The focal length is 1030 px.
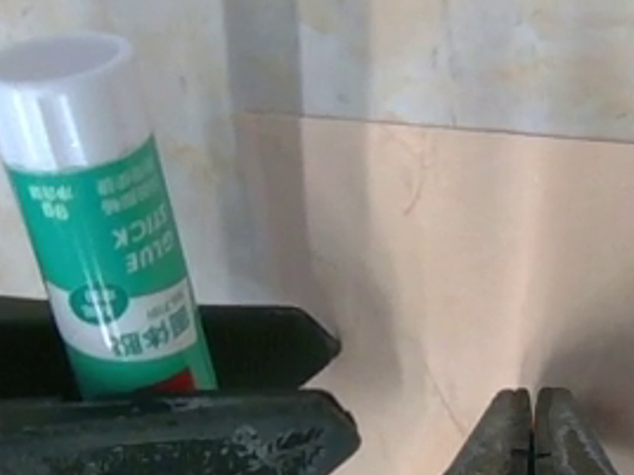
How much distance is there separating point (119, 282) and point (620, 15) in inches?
3.02

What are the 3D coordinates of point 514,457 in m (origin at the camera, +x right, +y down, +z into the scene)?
(0.022, 0.025, 0.112)

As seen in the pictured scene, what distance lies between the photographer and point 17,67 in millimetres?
142

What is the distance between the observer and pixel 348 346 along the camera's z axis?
18.6 centimetres

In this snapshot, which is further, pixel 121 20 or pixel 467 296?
pixel 121 20

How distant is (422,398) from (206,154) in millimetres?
66

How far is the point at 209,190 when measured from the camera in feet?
0.685

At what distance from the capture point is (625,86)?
4.85 inches

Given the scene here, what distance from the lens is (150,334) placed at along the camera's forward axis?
0.509 feet

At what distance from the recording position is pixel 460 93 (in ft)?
0.482

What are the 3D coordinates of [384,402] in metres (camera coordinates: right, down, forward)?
(0.012, 0.029, 0.182)

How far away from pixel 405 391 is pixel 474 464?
66 millimetres

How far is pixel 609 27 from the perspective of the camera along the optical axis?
0.123 m

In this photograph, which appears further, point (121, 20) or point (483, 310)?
point (121, 20)

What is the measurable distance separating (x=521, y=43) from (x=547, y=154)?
0.050 ft

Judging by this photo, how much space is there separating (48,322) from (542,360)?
0.080 m

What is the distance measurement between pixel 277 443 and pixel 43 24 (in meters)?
0.126

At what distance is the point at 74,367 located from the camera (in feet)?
0.531

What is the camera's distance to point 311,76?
173mm

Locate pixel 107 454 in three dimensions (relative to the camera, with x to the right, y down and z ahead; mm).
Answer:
(-28, 31, 155)
